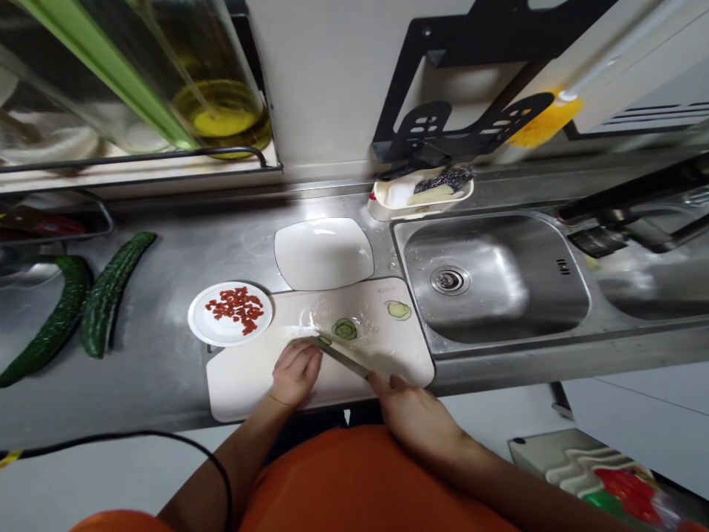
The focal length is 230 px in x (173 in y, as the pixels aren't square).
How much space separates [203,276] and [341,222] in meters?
0.312

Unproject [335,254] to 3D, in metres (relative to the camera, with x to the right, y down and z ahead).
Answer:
(-0.037, -0.029, 0.437)

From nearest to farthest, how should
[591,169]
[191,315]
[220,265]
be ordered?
[191,315], [220,265], [591,169]

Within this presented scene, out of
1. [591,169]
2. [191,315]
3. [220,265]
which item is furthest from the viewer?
[591,169]

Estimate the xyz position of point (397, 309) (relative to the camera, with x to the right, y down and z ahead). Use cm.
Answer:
(7.8, 10.7, 45.2)

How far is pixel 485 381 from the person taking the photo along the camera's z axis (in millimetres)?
483

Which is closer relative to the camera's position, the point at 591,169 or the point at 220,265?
the point at 220,265

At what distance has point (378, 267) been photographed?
1.534ft

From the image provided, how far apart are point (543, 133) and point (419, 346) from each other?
0.460 m

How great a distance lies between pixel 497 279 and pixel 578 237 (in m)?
0.356

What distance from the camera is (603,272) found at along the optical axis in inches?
27.90

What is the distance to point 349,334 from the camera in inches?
16.95

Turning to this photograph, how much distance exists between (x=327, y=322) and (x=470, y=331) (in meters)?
0.418

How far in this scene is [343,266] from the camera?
440 millimetres

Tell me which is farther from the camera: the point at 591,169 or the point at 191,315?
the point at 591,169

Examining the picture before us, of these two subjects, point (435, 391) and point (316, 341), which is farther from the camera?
point (435, 391)

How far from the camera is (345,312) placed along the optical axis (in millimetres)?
442

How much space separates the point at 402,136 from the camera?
11.46 inches

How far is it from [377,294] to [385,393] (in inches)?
8.21

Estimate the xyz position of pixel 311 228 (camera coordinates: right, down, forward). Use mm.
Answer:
(-83, -95, 434)

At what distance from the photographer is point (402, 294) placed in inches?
18.08

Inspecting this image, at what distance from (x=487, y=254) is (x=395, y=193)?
418mm

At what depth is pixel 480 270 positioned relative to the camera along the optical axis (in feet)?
2.306
